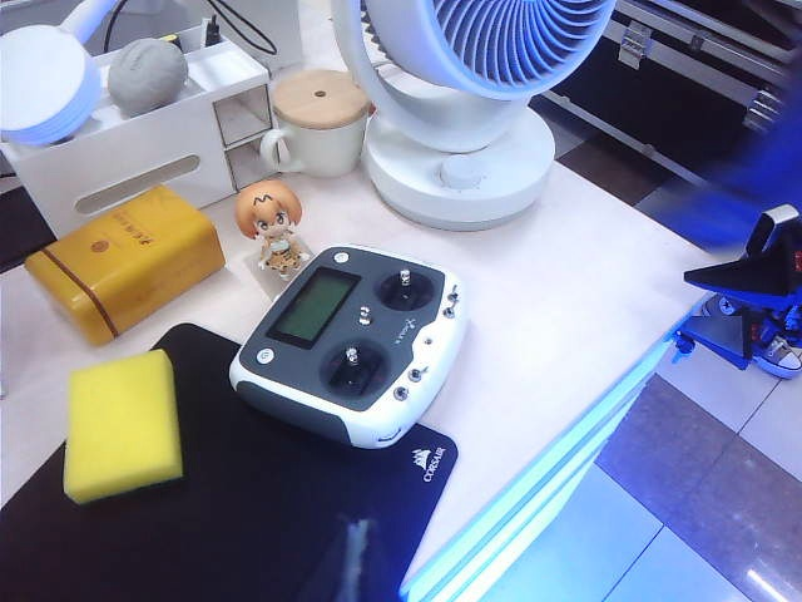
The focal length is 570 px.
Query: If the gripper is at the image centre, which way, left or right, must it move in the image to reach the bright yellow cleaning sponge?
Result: Left.
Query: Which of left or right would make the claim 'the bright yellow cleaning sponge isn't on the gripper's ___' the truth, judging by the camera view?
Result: Right.
